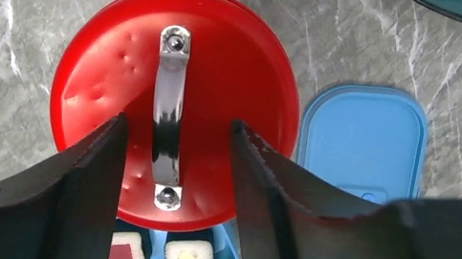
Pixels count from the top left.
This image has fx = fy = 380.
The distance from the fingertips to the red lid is 0.031m.
